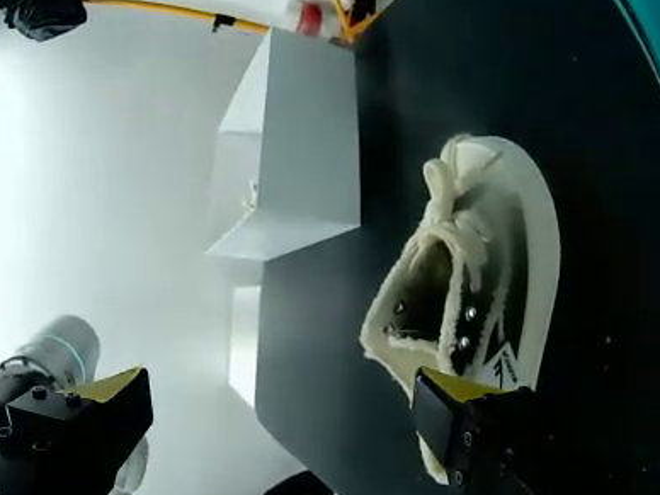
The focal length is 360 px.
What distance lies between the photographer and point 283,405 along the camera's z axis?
0.62 m

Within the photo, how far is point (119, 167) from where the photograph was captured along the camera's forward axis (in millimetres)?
1401

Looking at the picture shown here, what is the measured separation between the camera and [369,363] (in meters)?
0.41

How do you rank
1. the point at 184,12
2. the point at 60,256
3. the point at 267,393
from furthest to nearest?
the point at 60,256
the point at 184,12
the point at 267,393

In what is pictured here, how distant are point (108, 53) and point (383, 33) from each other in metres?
1.70

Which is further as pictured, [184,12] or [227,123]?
[184,12]

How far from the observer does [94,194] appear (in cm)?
133.6

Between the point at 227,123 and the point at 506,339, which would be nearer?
the point at 506,339

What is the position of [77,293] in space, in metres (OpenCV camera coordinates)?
(-1.071, 0.199, 1.253)

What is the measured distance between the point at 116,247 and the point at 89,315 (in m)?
0.33

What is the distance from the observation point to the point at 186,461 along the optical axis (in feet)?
4.44

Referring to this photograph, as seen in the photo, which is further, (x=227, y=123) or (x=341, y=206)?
(x=227, y=123)

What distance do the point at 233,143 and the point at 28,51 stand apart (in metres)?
1.62

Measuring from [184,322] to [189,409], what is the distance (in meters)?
0.40

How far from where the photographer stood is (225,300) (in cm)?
155.8

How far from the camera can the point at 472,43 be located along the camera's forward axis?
300mm

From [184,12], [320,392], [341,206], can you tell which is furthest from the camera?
[184,12]

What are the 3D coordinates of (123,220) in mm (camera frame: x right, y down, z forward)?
(-899, -122, 1386)

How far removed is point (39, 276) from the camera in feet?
3.86

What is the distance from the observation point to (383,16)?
444 mm

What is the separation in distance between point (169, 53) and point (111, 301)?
4.264ft

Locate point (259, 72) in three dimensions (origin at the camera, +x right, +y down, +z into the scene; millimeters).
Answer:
(-116, -305, 563)

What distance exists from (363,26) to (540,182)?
1860 millimetres
